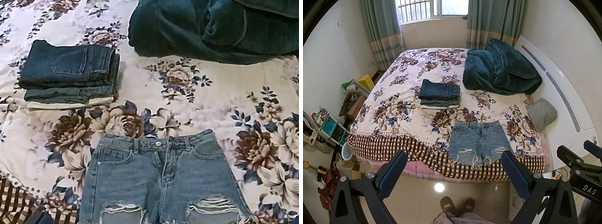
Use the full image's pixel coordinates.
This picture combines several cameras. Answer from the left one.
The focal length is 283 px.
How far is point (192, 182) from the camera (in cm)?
82.2
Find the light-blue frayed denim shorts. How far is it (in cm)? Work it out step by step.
Position in the image: (162, 184)
Endpoints: (82, 193), (238, 185)
Size in pixels = sqrt((238 - 82)**2 + (193 - 185)**2) = 156 px
Physical size ~ 46.2 cm
Distance = focal length * physical size / size in pixels = 283 * 46.2 / 156 = 83.8 cm
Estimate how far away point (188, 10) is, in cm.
103.9
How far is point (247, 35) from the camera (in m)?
1.023
